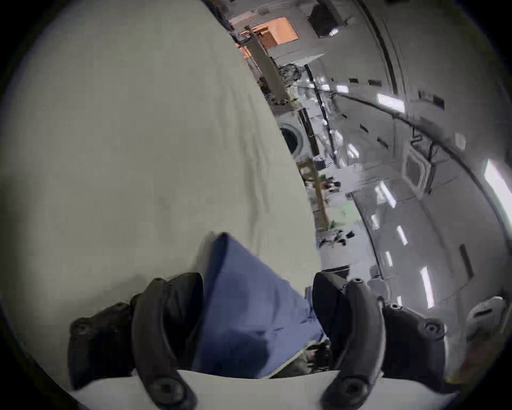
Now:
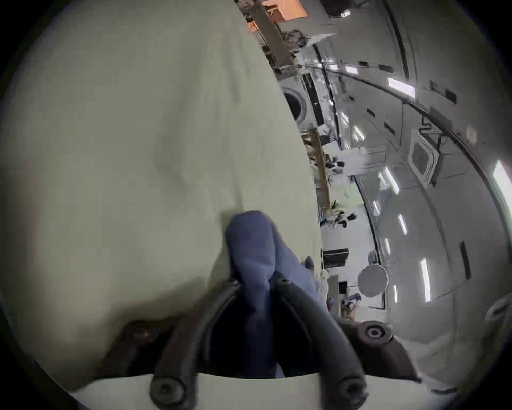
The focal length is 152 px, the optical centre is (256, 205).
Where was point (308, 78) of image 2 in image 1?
[304, 113]
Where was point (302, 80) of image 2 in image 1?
[298, 115]
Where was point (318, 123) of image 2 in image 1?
[314, 154]
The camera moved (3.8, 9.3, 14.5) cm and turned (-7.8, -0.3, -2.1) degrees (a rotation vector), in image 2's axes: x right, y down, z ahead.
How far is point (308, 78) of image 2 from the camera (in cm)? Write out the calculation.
Same point in image 1: (304, 113)
Lens distortion: too large to triangulate
Depth ≈ 100.7 cm
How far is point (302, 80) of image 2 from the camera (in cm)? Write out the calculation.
Same point in image 1: (298, 115)
Lens distortion: too large to triangulate
Depth ≈ 103.2 cm
